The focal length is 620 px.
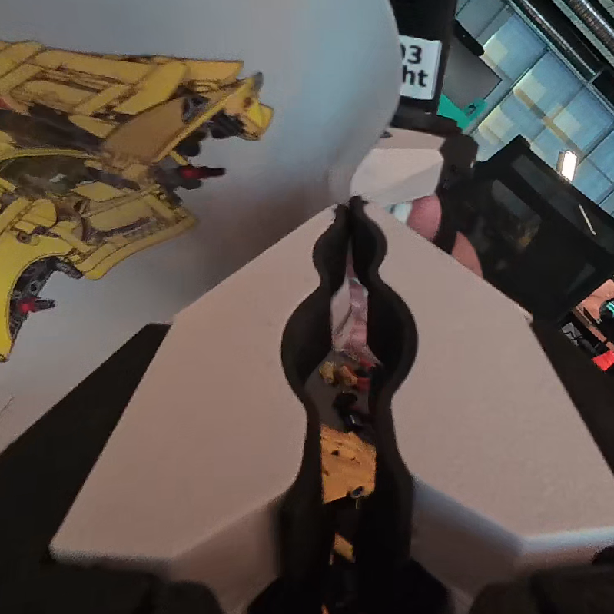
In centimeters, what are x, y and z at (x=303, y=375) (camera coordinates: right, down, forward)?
(0.0, 1.0, 9.7)

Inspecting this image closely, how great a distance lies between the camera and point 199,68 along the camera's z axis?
5.36 inches

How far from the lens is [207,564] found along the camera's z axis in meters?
0.068

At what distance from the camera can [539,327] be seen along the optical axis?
93 millimetres

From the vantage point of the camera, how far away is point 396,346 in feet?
0.326

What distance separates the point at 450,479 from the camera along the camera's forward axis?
7.2cm

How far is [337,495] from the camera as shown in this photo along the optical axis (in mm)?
265

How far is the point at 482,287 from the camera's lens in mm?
102

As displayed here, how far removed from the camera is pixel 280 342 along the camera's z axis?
9.3 cm

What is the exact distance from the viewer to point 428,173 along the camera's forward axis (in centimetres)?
20.4
